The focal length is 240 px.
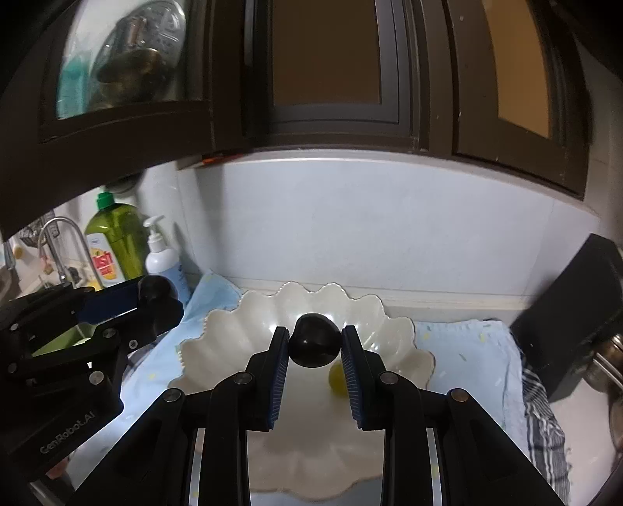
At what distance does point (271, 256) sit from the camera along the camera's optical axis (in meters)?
0.360

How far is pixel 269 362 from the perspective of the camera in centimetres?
9.1

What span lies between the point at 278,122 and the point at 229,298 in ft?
1.093

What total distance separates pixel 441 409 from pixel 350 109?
0.442 meters

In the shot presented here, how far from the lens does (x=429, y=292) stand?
1.133 ft

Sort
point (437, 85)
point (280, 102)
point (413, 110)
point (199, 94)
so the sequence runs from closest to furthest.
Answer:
1. point (199, 94)
2. point (437, 85)
3. point (413, 110)
4. point (280, 102)

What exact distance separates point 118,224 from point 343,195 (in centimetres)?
33.8

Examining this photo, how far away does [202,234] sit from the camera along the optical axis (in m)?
0.359

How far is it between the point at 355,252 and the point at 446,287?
6.21 inches

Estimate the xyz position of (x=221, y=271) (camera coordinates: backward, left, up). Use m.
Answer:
(-0.392, 0.160, -0.006)

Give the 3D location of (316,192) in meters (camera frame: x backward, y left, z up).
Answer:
(-0.298, -0.002, 0.098)

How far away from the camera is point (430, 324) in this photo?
1.142ft

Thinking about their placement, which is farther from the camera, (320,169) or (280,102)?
(280,102)

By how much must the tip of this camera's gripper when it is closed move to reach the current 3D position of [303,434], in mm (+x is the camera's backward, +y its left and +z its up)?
(-86, 13, -145)

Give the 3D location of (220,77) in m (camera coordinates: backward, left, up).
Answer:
(-0.227, 0.126, 0.255)

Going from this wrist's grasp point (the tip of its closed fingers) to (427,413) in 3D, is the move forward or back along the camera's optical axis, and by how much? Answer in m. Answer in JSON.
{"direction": "back", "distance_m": 0.066}

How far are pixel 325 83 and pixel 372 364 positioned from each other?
0.450 m

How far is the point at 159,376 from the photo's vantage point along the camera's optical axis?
0.271m

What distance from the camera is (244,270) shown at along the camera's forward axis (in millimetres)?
383

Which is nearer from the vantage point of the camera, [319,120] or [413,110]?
[413,110]

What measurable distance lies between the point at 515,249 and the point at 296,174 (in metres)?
0.348

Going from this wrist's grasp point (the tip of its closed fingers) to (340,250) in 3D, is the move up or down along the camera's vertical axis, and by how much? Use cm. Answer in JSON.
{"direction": "up", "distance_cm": 6.1}

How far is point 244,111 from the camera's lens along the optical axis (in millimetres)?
297

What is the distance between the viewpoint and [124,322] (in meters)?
0.085

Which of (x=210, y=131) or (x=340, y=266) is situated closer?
(x=210, y=131)

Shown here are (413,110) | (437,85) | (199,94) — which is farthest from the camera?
(413,110)

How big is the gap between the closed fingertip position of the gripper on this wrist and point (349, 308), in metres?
0.213
